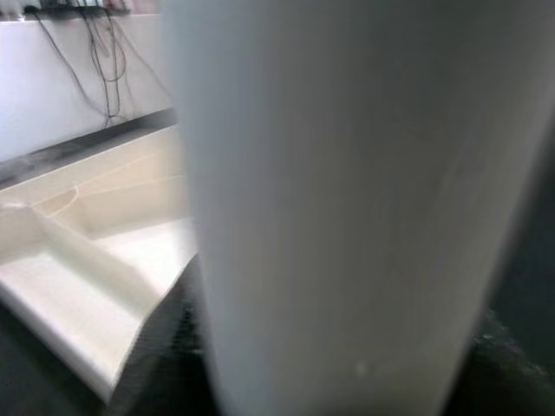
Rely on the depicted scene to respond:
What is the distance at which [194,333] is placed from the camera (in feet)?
0.23

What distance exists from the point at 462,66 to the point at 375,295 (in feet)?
0.13

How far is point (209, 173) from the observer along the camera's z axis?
63 mm

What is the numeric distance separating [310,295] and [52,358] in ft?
0.74

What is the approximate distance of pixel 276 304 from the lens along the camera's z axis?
66mm

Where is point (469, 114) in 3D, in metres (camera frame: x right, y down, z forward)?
(0.029, -0.013, 0.052)

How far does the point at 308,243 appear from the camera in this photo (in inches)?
2.37

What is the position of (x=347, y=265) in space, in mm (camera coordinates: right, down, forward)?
(12, 11, 61)

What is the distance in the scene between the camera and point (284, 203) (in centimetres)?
5.8

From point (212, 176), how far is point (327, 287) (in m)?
0.03

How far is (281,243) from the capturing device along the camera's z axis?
0.06 meters

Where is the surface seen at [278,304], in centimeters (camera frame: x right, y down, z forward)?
(0.1, 1.9, 6.5)

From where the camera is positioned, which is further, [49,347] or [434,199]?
[49,347]

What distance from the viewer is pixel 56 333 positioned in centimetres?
20.4

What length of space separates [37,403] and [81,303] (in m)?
0.06

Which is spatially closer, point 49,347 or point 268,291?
point 268,291

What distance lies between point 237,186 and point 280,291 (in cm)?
2.1

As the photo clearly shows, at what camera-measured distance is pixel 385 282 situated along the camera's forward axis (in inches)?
2.45

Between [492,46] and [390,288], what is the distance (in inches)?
1.60

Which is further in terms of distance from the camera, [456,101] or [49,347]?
[49,347]

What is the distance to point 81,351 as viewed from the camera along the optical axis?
0.19 m
